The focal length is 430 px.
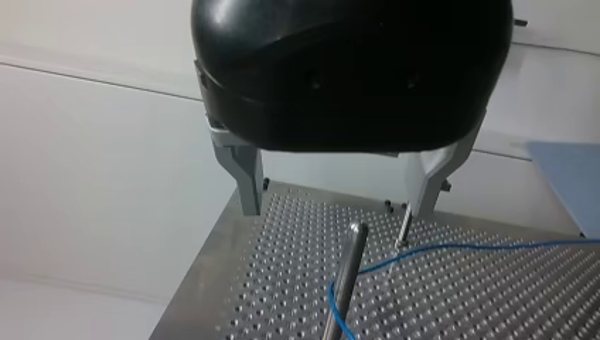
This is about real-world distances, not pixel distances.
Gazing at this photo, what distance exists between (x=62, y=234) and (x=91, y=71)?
522 millimetres

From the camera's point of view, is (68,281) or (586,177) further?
(68,281)

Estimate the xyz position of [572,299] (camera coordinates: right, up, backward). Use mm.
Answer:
(333, -144, -536)

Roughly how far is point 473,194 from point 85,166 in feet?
3.636

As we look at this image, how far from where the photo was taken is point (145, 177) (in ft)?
4.117

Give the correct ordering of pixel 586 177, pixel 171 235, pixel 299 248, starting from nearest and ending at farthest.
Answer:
pixel 299 248
pixel 586 177
pixel 171 235

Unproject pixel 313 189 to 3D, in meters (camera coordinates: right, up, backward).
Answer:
(0.015, -0.010, -0.735)

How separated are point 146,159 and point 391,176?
69.6 centimetres

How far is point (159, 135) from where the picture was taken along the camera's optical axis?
1.206 m

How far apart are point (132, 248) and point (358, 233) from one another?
125.3cm

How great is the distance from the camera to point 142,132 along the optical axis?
1.207 metres

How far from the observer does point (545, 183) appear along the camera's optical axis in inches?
46.19

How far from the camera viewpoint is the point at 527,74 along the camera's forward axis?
1.200 metres

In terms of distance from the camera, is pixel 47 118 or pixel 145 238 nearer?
pixel 47 118

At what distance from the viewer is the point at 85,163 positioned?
125.1 centimetres

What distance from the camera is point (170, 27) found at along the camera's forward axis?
111.6cm

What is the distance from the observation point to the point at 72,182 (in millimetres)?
1274

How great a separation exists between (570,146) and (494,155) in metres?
0.251

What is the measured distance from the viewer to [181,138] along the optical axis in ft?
3.951

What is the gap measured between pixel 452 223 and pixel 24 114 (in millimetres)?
1171

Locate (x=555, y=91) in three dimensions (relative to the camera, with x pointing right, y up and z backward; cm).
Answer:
(70.4, 25.8, -121.2)

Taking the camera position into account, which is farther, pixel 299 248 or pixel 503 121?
pixel 503 121

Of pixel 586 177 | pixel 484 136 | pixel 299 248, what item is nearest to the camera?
pixel 299 248
